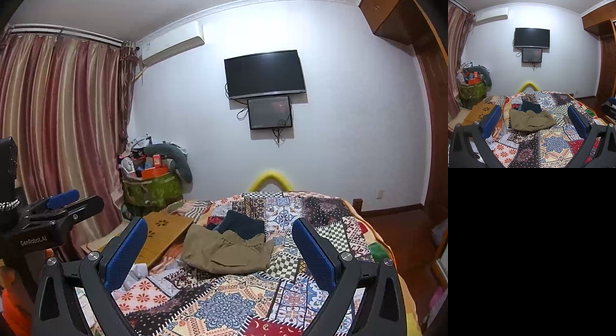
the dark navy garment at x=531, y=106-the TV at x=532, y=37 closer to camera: The dark navy garment.
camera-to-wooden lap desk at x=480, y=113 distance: 0.6 meters.
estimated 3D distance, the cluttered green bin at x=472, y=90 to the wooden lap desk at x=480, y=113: 0.8 meters.
